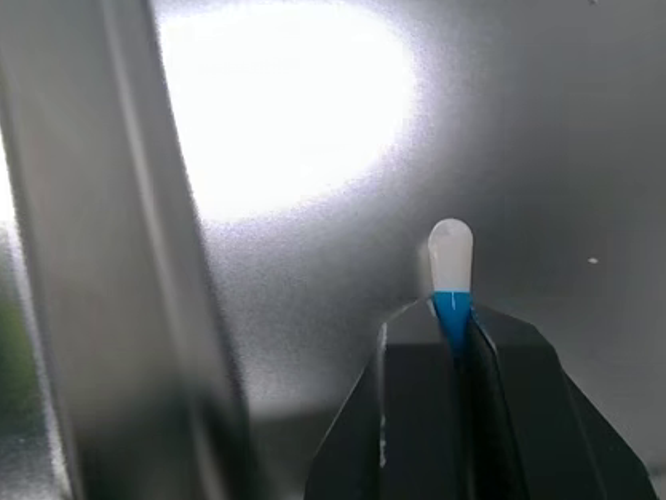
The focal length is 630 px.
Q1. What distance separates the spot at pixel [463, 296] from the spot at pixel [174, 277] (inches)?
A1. approx. 1.9 inches

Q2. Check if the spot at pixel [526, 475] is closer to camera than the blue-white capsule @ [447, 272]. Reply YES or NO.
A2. YES

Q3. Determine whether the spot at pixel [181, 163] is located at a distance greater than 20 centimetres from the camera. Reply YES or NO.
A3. NO

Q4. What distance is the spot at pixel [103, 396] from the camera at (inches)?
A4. approx. 3.7 inches

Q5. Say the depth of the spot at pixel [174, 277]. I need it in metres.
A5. approx. 0.110 metres

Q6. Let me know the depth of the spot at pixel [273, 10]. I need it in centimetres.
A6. approx. 12.1 centimetres

